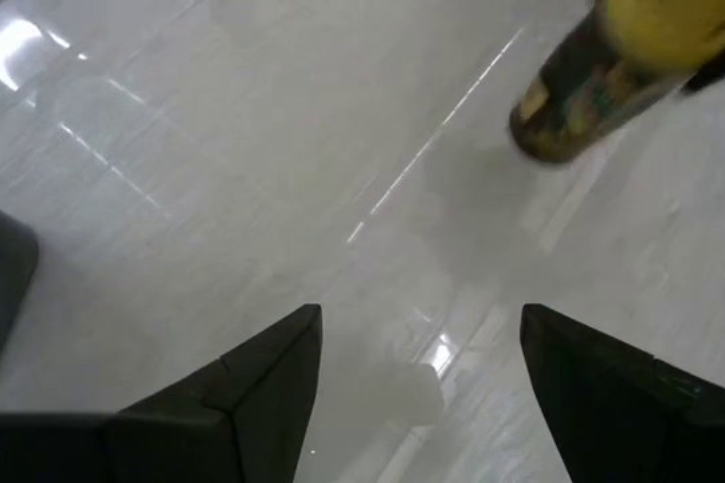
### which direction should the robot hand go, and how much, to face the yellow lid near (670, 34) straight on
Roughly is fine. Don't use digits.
Ninety-five millimetres to the right, seventy-four millimetres up.

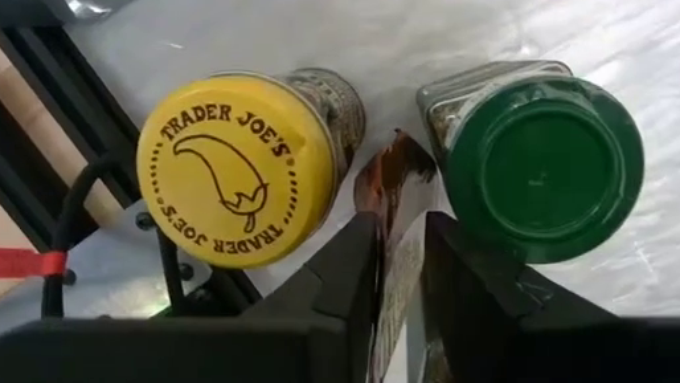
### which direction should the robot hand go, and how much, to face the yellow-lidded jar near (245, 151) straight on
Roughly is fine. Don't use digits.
Thirty-seven millimetres to the left, twenty-two millimetres up.

